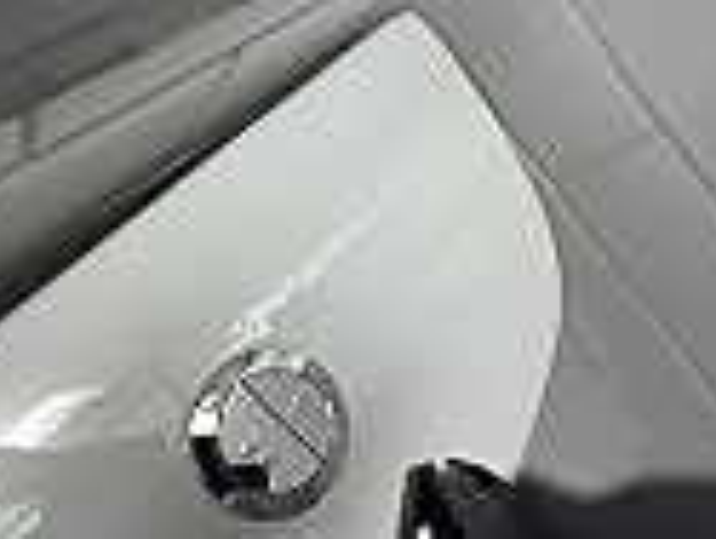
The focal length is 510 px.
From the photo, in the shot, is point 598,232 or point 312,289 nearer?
point 312,289

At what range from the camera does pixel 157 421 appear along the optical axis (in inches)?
6.31

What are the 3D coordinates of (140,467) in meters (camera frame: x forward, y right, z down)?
(0.154, -0.067, 0.061)

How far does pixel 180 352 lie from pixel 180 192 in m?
0.060

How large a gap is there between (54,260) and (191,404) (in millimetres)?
87

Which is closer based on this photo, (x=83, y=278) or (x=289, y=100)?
(x=83, y=278)

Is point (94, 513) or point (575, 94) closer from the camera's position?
point (94, 513)

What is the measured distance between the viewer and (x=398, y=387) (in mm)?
206

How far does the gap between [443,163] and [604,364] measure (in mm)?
264

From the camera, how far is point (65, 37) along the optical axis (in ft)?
0.321

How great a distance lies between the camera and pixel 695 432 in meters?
0.409

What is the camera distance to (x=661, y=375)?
394 millimetres

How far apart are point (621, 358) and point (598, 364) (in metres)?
0.022

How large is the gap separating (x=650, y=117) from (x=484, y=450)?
208 millimetres

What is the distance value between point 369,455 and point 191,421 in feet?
0.221

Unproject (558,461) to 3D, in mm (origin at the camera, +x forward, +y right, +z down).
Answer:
(546, 214, 206)

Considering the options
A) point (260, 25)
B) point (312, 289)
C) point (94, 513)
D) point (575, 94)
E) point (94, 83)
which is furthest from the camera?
point (575, 94)

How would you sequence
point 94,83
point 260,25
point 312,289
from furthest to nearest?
point 312,289 > point 260,25 > point 94,83

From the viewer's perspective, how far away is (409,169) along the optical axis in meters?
0.244

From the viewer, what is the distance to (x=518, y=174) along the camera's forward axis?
0.283 metres

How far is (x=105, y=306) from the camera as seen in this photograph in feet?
0.536

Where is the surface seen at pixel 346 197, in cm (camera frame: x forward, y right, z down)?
(22.1, -0.5, -3.1)

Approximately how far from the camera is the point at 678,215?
31.4 centimetres
